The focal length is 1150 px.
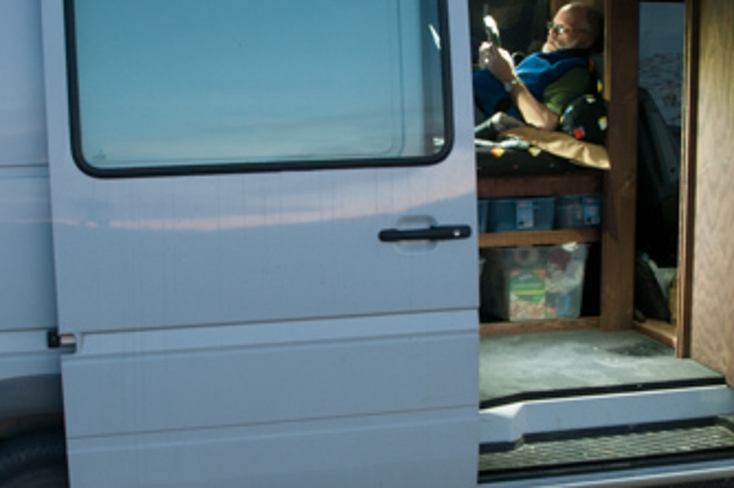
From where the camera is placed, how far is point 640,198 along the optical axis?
6274 mm

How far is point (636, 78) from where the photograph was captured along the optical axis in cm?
606

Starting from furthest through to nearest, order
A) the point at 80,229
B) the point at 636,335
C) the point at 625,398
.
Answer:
the point at 636,335, the point at 625,398, the point at 80,229

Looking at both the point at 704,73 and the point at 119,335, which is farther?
the point at 704,73

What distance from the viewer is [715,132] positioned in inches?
189

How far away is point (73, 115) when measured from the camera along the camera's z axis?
3.35 m

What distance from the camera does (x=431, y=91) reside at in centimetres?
366

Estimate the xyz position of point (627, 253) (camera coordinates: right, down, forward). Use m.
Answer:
(1.38, 0.05, 6.08)

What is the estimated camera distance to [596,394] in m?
4.55

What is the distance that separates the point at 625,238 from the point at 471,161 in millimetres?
2636

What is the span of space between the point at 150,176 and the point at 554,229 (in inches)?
123

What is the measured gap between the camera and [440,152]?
361 cm

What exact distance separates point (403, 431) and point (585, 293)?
2.84 meters

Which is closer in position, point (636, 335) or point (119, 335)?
point (119, 335)

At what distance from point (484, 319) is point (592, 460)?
214cm

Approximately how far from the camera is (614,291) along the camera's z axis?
19.9ft

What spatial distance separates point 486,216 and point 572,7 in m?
1.32

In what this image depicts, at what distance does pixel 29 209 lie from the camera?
3357 millimetres

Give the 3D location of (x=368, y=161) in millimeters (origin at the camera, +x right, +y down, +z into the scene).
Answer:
(5, -254, 3567)

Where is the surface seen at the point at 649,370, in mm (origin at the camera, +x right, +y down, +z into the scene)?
(1266, 566, 5135)

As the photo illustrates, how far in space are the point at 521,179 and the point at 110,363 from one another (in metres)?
3.14

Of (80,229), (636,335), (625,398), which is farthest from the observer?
(636,335)

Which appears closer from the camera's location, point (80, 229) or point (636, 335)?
point (80, 229)
